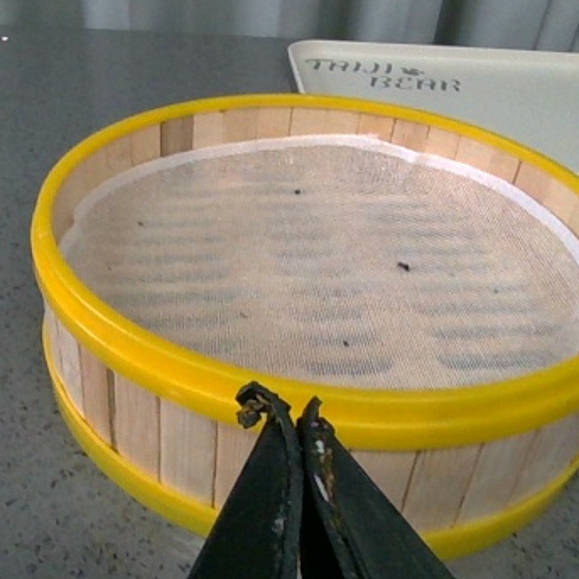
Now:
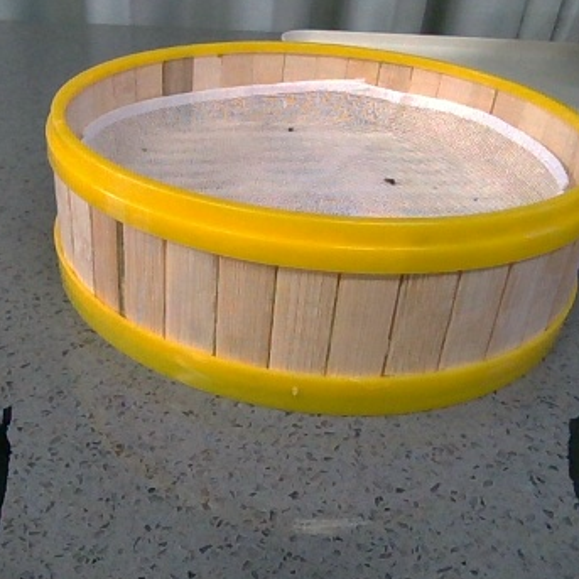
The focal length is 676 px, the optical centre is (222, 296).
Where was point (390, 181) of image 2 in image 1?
[404, 266]
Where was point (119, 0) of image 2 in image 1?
[117, 4]
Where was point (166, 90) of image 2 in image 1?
[164, 150]
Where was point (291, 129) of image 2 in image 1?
[298, 190]
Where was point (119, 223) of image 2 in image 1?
[109, 369]
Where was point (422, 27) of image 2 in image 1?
[437, 28]
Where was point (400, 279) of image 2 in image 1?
[417, 452]
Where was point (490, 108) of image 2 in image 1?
[512, 178]
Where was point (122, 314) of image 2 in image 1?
[114, 449]
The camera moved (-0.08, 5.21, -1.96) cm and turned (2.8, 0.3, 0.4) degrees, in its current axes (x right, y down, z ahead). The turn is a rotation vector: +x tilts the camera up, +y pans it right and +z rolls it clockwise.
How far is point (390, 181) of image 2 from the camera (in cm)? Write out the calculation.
In image 1: (404, 266)
Lens distortion: small
Without the rotation = (404, 266) rotated by (-2.8, -0.3, -0.4) degrees = (400, 298)
Disparity in y = 298 − 181 = 117 px
Pixels from centre = 298 − 296 = 2 px
Depth = (focal length × move down − pixels from centre × move ahead) ÷ disparity = (676 × 5.21 − 2 × (-1.96)) ÷ 117 = (3521.96 − (-3.92)) ÷ 117 = 3525.88 ÷ 117 = 30.1 cm
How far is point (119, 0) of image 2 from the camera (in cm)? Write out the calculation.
In image 1: (117, 4)
Lens distortion: small
Without the rotation = (117, 4) rotated by (-2.8, -0.3, -0.4) degrees = (114, 43)
Disparity in y = 43 − 0 = 43 px
Pixels from centre = 43 − 296 = -253 px
Depth = (focal length × move down − pixels from centre × move ahead) ÷ disparity = (676 × 5.21 − (-253) × (-1.96)) ÷ 43 = (3521.96 − 495.88) ÷ 43 = 3026.08 ÷ 43 = 70.4 cm
